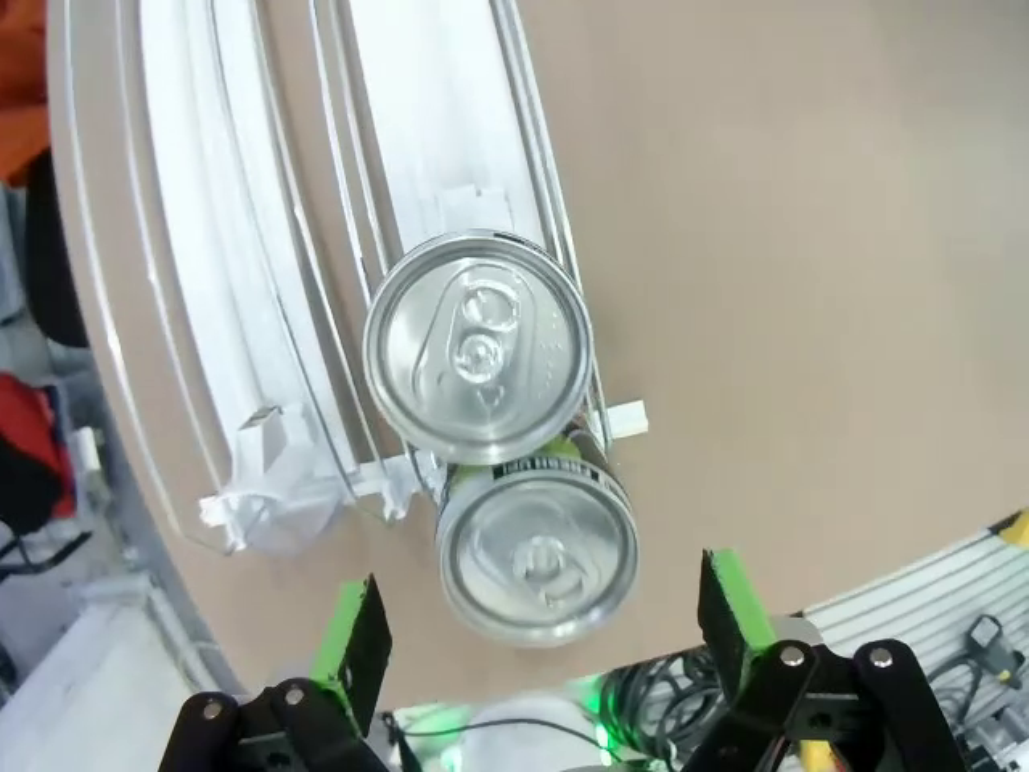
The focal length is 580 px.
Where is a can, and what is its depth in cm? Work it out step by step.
Location: (476, 353)
Opposite edges: (478, 230), (478, 464)
Size in the image = 464 - 230 = 234 px
Physical size ≈ 5.6 cm
Depth = focal length · physical size / size in the image = 580 · 5.6 / 234 = 13.9 cm
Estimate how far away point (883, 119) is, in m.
0.258
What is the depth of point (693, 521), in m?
0.319
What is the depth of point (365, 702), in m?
0.111
